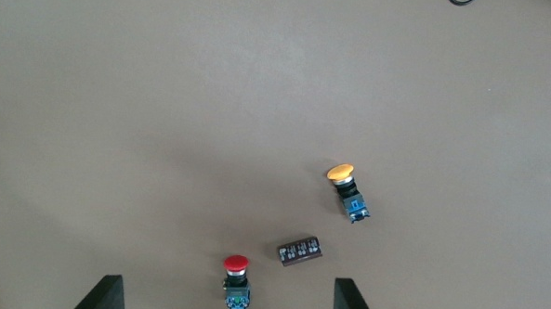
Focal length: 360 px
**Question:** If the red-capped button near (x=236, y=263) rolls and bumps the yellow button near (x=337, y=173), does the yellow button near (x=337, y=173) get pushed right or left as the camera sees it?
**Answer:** Right

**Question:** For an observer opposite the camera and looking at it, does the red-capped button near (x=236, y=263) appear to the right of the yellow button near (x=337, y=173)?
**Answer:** Yes

